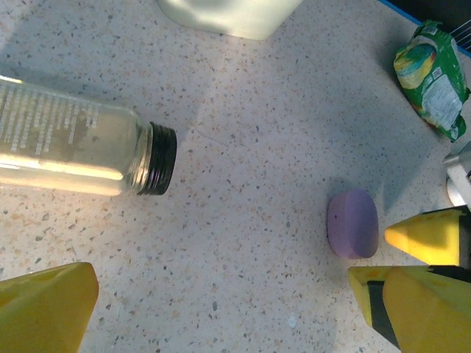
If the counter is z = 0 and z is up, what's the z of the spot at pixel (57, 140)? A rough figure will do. It's 0.04 m up.
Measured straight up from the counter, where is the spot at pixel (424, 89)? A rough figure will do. It's 0.02 m up.
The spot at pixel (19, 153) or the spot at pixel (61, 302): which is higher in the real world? It's the spot at pixel (61, 302).
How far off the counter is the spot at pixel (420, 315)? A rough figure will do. It's 0.14 m up.
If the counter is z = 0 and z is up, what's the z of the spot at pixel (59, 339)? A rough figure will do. It's 0.09 m up.
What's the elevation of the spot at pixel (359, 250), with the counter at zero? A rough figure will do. Its height is 0.02 m.
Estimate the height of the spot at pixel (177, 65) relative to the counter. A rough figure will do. Its height is 0.00 m.
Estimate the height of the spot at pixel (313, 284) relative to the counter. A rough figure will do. Its height is 0.00 m.
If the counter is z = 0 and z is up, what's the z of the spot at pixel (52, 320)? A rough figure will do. Its height is 0.09 m.
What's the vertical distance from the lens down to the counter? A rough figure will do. It's 0.19 m up.
